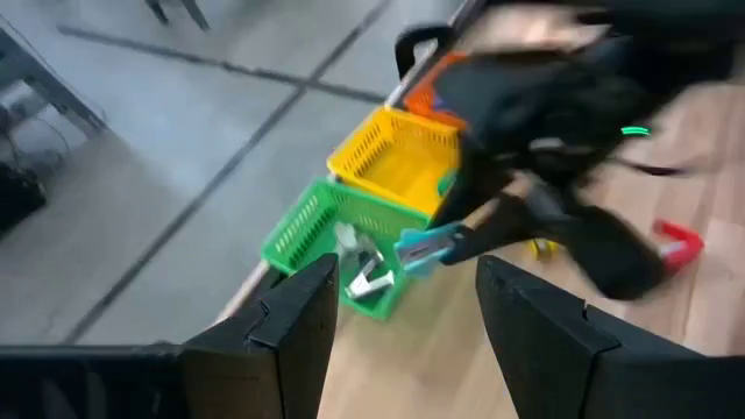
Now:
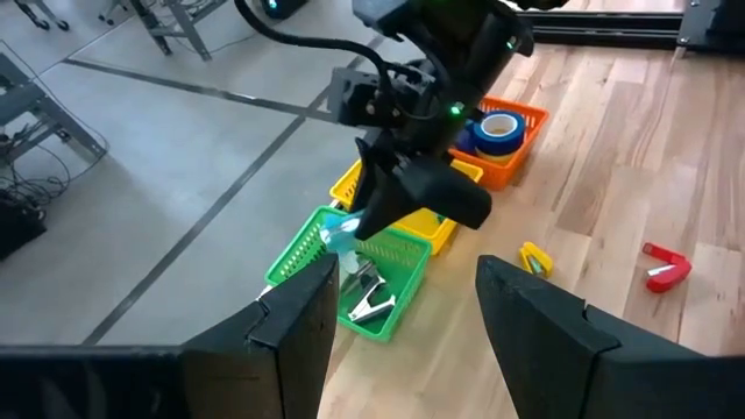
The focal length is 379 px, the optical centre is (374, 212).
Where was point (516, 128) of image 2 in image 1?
hidden
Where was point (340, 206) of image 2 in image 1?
[338, 179]
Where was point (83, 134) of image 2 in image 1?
[80, 106]
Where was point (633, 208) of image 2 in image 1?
[645, 184]
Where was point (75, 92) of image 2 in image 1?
[70, 62]
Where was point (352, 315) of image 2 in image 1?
[349, 291]
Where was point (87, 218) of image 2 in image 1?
[88, 191]
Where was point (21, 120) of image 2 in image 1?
[18, 91]
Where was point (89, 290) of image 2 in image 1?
[92, 263]
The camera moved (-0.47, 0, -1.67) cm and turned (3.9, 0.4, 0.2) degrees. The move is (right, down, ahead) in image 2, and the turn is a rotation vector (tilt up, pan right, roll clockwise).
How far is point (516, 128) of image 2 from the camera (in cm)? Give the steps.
Match in image 1: hidden, so can't triangulate
Depth by eye ≈ 46.8 cm
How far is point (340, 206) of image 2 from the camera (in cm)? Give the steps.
Match in image 1: (338, 179)
Lens distortion: small
Corrected for the turn = (338, 179) rotated by (-3.9, -0.4, -0.2) degrees = (335, 205)
Disparity in x = 335 - 340 = -5 px, too small to triangulate
Depth by eye ≈ 49.5 cm
